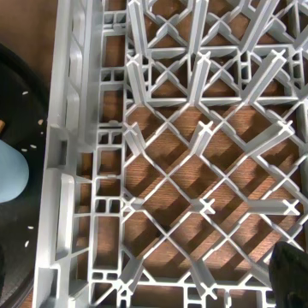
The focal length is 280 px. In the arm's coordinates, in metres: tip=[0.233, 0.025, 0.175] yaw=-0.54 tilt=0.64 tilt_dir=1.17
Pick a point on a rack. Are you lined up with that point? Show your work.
Rack: pixel (207, 205)
Spot straight below the gripper: (154, 227)
Gap right in the image ≈ 0.046 m
Gap up in the image ≈ 0.021 m
Image right, in the arm's axes = (cos(yaw), sin(yaw)) = (cos(-0.54), sin(-0.54)) = (0.858, -0.514)
Image up, in the arm's axes = (-sin(yaw), cos(yaw)) = (0.514, 0.858)
Move = gap right × image right + gap up × image up = 0.046 × (0.858, -0.514) + 0.021 × (0.514, 0.858) = (0.050, -0.006) m
New position = tip + move = (0.233, 0.025) + (0.050, -0.006) = (0.283, 0.019) m
Length of the move = √(0.050² + (-0.006)²) = 0.050 m
Lined up (within 0.02 m)? 0.050 ≥ 0.02, so no
